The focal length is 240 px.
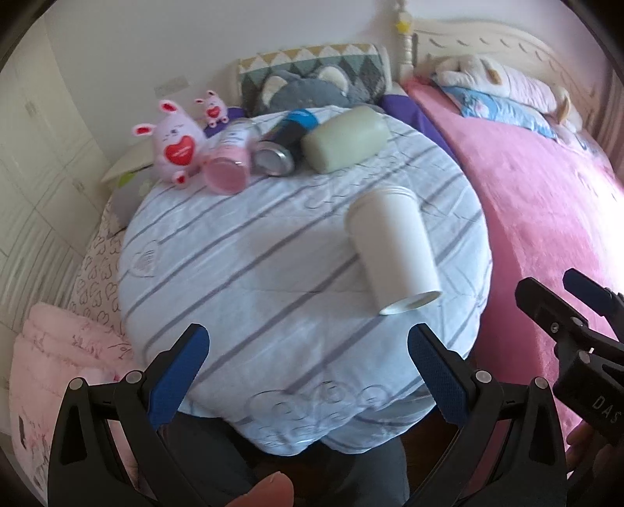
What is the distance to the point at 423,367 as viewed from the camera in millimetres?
90

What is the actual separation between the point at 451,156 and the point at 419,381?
63.1cm

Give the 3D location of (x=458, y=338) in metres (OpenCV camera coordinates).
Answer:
(0.145, 0.078, 0.186)

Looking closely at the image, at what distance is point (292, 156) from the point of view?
306 mm

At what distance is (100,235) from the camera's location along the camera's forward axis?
3.504ft

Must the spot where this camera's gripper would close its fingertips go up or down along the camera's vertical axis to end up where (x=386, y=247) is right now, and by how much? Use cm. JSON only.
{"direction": "up", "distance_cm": 4.1}

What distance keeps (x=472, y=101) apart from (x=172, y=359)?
1160 mm

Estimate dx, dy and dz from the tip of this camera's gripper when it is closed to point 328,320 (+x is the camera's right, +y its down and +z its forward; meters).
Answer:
(0.020, 0.022, 0.075)

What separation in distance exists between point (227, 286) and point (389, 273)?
0.16 meters

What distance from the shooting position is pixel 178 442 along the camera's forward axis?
290mm

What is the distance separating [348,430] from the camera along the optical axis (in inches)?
10.18

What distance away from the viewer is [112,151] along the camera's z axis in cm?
136.4

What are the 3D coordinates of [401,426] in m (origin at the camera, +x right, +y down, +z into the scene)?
(0.119, 0.214, 0.229)

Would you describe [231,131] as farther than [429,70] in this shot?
No

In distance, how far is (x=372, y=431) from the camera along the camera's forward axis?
24.1 cm

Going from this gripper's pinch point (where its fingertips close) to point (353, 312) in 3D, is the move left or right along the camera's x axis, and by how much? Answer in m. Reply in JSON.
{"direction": "right", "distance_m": 0.041}

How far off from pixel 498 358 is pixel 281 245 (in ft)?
1.74

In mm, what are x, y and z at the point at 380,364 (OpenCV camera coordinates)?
(61, 90, 178)

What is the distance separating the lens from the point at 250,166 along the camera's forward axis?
316 millimetres

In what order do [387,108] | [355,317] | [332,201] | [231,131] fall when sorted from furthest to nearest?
[387,108] > [231,131] > [332,201] > [355,317]

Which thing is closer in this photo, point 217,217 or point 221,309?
point 221,309

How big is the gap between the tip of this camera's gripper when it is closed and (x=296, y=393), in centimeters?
9.3

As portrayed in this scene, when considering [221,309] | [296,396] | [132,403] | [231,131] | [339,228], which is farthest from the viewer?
[231,131]

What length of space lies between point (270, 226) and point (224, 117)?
2.790 ft

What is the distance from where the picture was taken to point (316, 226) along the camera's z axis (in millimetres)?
271

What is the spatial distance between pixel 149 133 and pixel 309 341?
417mm

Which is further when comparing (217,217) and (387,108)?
(387,108)
